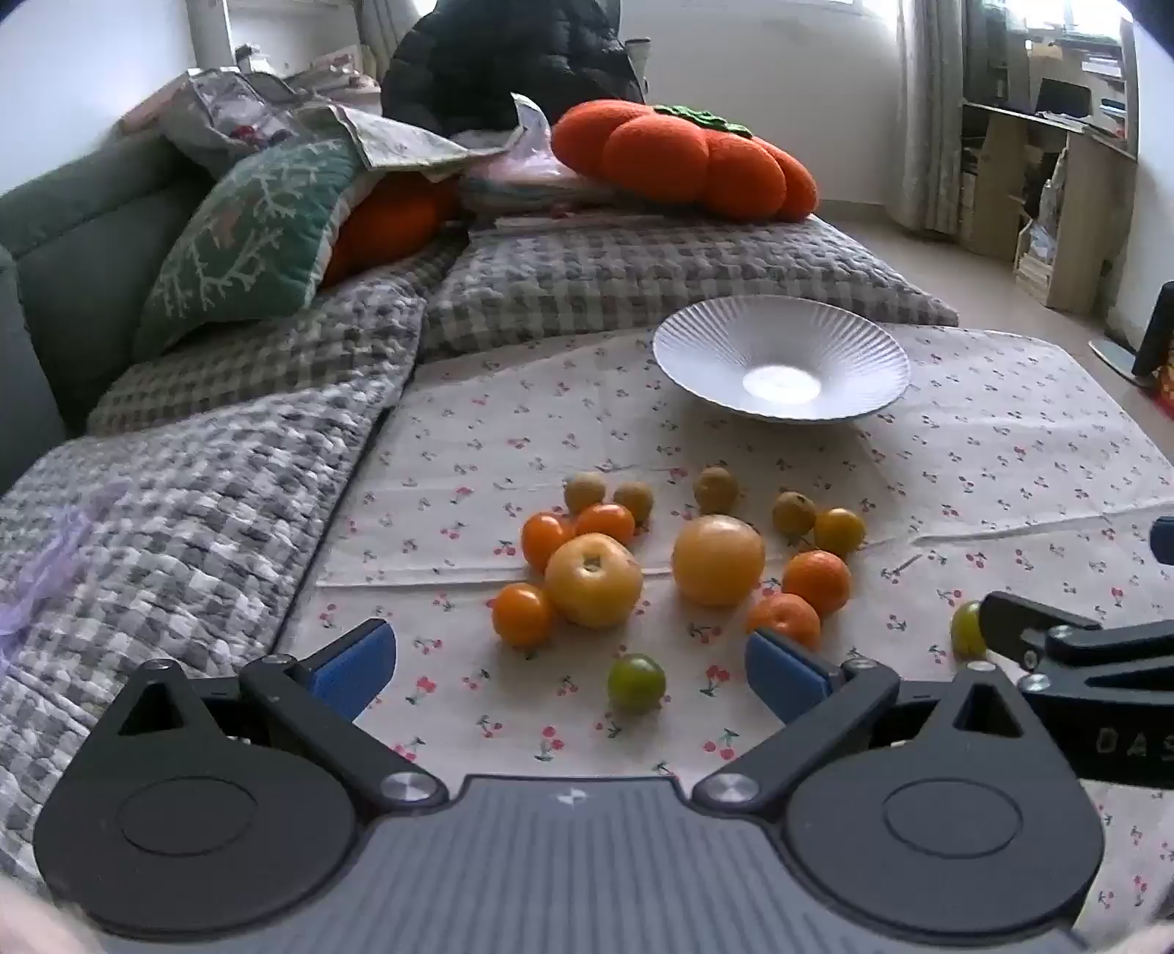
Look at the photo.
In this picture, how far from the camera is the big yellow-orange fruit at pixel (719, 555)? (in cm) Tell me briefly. That's 27.8 cm.
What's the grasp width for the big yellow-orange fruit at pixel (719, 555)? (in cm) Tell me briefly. Probably around 4.9 cm.
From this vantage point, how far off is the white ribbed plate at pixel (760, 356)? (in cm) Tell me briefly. Looks like 46.0 cm.
